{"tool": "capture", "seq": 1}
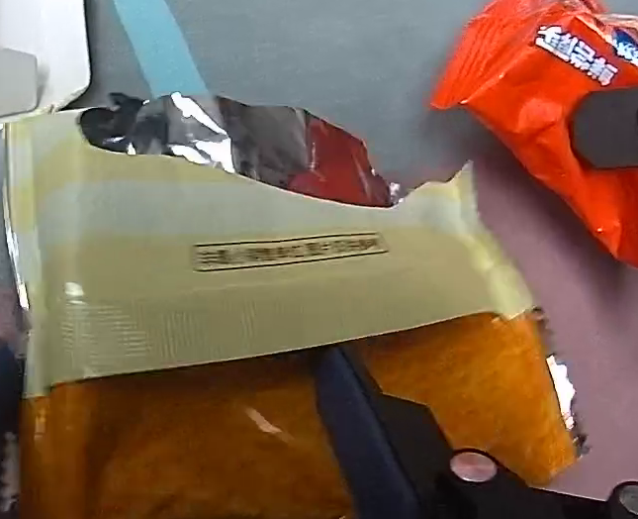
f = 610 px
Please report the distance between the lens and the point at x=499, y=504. The point at x=499, y=504 appears at a camera distance of 0.077 meters.
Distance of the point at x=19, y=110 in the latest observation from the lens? Measured from the camera, the point at x=19, y=110 in the latest observation is 0.128 meters away.
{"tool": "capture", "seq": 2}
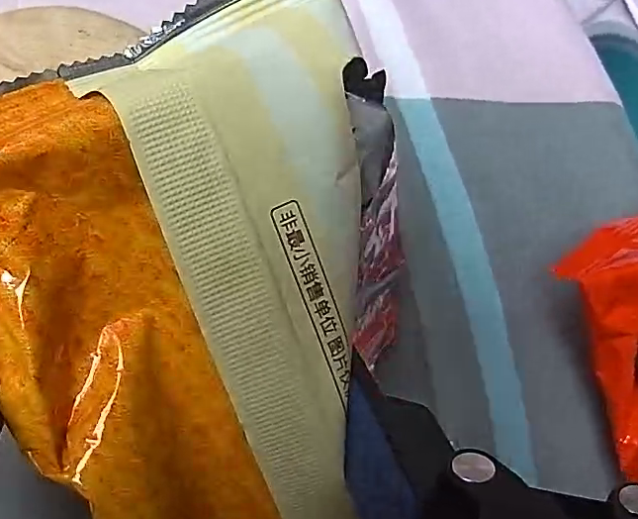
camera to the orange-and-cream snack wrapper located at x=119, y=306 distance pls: Relative to the camera, the orange-and-cream snack wrapper located at x=119, y=306 sits at a depth of 0.091 meters.
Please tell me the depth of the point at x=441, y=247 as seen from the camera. The camera's distance to the point at x=441, y=247 comes out to 0.187 meters.
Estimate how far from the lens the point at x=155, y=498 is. Measured from the camera, the point at x=155, y=498 is 0.096 meters away.
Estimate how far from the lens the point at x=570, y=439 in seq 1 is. The point at x=570, y=439 in seq 1 is at a depth of 0.129 meters.
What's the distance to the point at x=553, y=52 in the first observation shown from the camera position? Along the camera's viewing axis, the point at x=553, y=52 in the first observation shown is 0.134 meters out.
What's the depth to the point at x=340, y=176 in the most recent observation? The point at x=340, y=176 in the most recent observation is at a depth of 0.106 meters.
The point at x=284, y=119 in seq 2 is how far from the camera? The range from the camera to the point at x=284, y=119 in seq 2 is 0.101 meters.
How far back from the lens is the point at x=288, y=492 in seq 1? The point at x=288, y=492 in seq 1 has a depth from the camera of 0.112 meters.
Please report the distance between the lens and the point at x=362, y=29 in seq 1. The range from the camera to the point at x=362, y=29 in seq 1 is 0.186 meters.
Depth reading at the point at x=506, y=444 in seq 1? The camera is separated from the point at x=506, y=444 in seq 1 by 0.127 meters.
